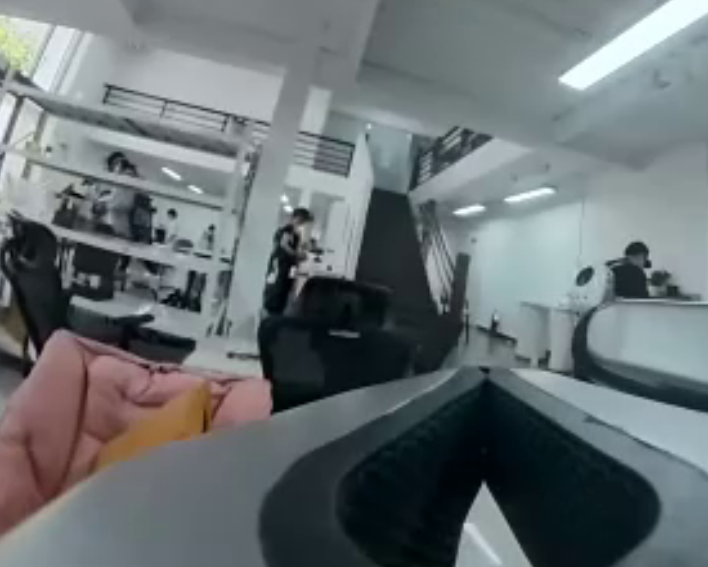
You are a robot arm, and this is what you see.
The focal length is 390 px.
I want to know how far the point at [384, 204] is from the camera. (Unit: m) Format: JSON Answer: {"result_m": 7.7}
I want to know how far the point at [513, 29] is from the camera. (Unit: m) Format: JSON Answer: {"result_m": 2.0}
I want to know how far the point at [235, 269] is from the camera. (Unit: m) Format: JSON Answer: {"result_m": 3.1}
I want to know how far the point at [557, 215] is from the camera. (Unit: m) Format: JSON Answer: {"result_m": 4.6}
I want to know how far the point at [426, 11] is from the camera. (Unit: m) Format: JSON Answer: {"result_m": 2.1}
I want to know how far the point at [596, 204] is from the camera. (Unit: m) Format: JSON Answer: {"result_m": 3.9}
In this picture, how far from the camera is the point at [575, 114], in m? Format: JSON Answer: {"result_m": 2.8}
